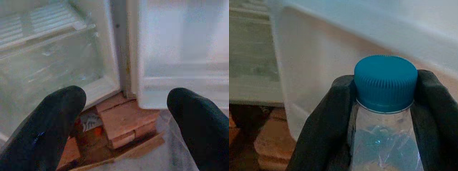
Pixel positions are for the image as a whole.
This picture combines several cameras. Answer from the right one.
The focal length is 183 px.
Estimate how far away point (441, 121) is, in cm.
6.3
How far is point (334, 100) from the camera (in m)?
0.069
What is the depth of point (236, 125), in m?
0.683
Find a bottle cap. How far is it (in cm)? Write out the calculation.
Pixel: (384, 81)
Endpoints: (354, 82), (415, 86)
Apparent span = √((415 - 354)² + (86 - 82)²) = 61 px
Physical span ≈ 2.7 cm
Depth = focal length × physical span / apparent span = 183 × 2.7 / 61 = 8.1 cm
